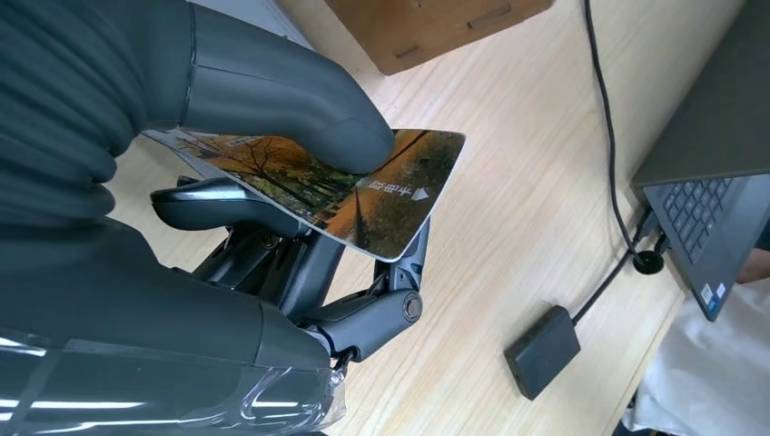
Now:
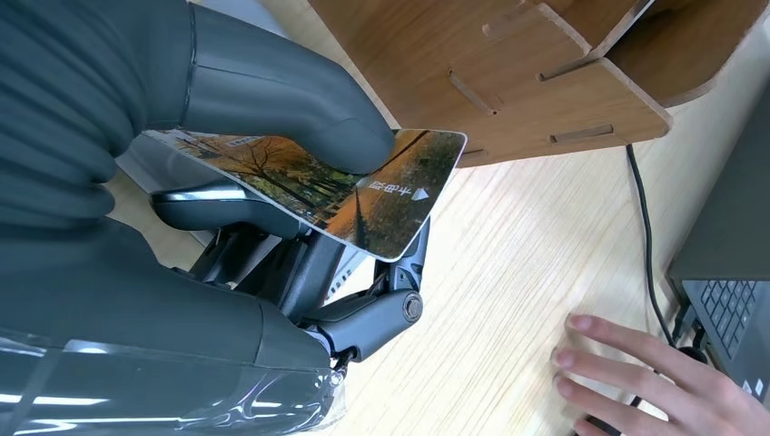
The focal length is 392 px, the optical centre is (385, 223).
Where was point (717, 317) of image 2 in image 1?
[680, 224]
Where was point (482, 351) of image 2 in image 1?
[441, 251]
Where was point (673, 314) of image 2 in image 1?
[635, 221]
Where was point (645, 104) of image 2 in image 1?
out of view
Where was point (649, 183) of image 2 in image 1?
[615, 92]
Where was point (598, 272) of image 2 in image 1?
[559, 180]
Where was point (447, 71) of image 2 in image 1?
out of view
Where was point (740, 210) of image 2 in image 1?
[705, 116]
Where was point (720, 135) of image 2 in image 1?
[697, 42]
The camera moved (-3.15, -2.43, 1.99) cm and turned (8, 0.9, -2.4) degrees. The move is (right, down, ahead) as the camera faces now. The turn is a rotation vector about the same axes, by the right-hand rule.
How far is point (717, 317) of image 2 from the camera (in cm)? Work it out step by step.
Match in image 1: (680, 224)
Lens distortion: small
Without the rotation = (680, 224) rotated by (-8, -0.9, 2.4) degrees = (673, 291)
Shift in x = 673 − 717 = -44 px
Pixels from centre = 673 − 385 = 288 px
Depth = (focal length × move right − pixels from centre × move ahead) ÷ shift = (392 × (-3.15) − 288 × 1.99) ÷ (-44) = (-1234.8 − 573.12) ÷ (-44) = -1807.92 ÷ (-44) = 41.1 cm
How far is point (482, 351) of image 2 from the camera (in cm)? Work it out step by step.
Match in image 1: (441, 251)
Lens distortion: small
Without the rotation = (441, 251) rotated by (-8, -0.9, 2.4) degrees = (433, 309)
Shift in x = 433 − 482 = -49 px
Pixels from centre = 433 − 385 = 48 px
Depth = (focal length × move right − pixels from centre × move ahead) ÷ shift = (392 × (-3.15) − 48 × 1.99) ÷ (-49) = (-1234.8 − 95.52) ÷ (-49) = -1330.32 ÷ (-49) = 27.1 cm
